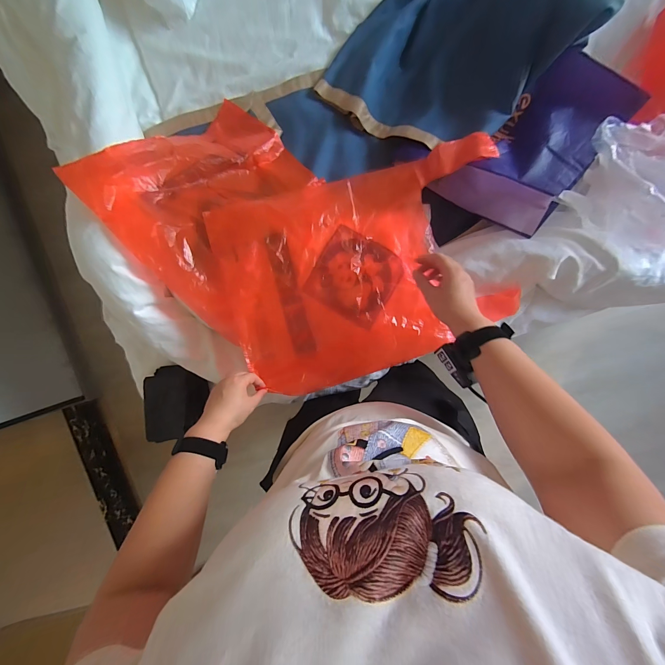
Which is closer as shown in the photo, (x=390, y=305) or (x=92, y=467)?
(x=390, y=305)

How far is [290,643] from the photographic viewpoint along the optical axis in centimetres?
13.8

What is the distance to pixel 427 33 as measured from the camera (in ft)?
2.031

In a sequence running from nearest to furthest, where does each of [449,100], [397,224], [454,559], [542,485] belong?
[454,559] → [542,485] → [397,224] → [449,100]

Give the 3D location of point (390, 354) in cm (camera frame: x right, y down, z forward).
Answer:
(10.9, 4.2, 55.9)

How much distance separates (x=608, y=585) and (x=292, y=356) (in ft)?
1.587

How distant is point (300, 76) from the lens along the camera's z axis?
659mm

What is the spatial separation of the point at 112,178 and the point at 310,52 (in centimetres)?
50.7

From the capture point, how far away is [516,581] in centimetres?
14.2

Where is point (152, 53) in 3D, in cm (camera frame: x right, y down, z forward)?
(-41.6, -64.7, 68.6)

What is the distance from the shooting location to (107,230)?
1.777ft

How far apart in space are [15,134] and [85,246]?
147.2cm

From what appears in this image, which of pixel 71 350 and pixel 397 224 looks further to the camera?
pixel 71 350

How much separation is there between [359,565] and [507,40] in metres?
0.849

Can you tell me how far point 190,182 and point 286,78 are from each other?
1.072 ft

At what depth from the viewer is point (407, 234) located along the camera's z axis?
549 millimetres

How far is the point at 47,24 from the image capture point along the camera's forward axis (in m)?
0.586

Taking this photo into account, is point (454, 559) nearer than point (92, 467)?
Yes

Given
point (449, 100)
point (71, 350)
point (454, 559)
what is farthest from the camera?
point (71, 350)

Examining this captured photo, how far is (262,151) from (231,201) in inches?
5.69

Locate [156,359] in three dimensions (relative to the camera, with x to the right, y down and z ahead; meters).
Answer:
(-0.437, 0.068, 0.737)

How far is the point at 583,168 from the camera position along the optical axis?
0.549 m

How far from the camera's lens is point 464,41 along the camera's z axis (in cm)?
59.6
